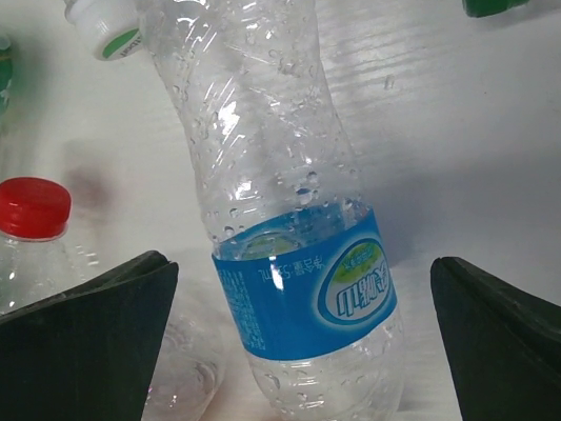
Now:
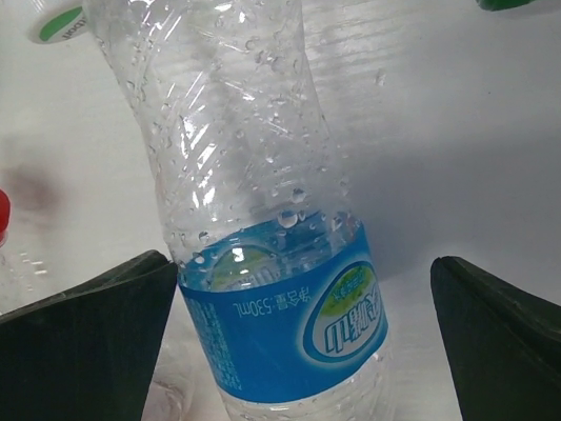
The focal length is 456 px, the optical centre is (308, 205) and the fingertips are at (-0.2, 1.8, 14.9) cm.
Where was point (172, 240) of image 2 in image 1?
[207, 218]
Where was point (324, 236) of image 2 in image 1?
[336, 213]
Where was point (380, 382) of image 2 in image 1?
[389, 349]
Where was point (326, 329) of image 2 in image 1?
[338, 295]
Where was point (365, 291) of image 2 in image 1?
[374, 265]
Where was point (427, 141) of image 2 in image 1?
[433, 140]
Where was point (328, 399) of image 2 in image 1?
[340, 358]
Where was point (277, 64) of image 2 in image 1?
[297, 73]
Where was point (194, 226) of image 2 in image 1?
[226, 204]
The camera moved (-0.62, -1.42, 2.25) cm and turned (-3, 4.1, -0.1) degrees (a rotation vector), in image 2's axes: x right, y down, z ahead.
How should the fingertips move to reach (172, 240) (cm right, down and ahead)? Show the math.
In image 1: (207, 218)
Lens distortion: small
Corrected for the turn = (207, 218) rotated by (3, -4.1, 0.1) degrees = (172, 194)
Disparity in y = 194 - 240 = -46 px
Pixels from centre = 194 - 205 = -11 px
Depth = (focal length × move down - pixels from centre × move ahead) / disparity = (456 × (-1.42) - (-11) × 2.25) / (-46) = (-647.52 - (-24.75)) / (-46) = -622.77 / (-46) = 13.5 cm
Right of the camera = (x - centre x) × depth / focal length = (172 - 308) × 13.5 / 456 = -4.0 cm
Down from the camera = (y - centre y) × depth / focal length = (240 - 205) × 13.5 / 456 = 1.0 cm
From the fingertips = (right, down, depth) - fingertips = (-4.0, 1.0, 13.5) - (-0.2, 1.8, 14.9) = (-3.8, -0.8, -1.4) cm
Between the fingers? maybe
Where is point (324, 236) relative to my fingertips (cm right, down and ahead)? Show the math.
In image 1: (336, 213)
Lens distortion: small
Corrected for the turn = (336, 213) rotated by (3, -4.1, 0.1) degrees = (303, 189)
Disparity in y = 189 - 236 = -47 px
Pixels from centre = 189 - 205 = -16 px
Depth = (focal length × move down - pixels from centre × move ahead) / disparity = (456 × (-1.42) - (-16) × 2.25) / (-47) = (-647.52 - (-36)) / (-47) = -611.52 / (-47) = 13.0 cm
Right of the camera = (x - centre x) × depth / focal length = (324 - 308) × 13.0 / 456 = 0.5 cm
Down from the camera = (y - centre y) × depth / focal length = (236 - 205) × 13.0 / 456 = 0.9 cm
From the fingertips = (right, down, depth) - fingertips = (0.5, 0.9, 13.0) - (-0.2, 1.8, 14.9) = (0.7, -0.9, -1.9) cm
Between the fingers? no
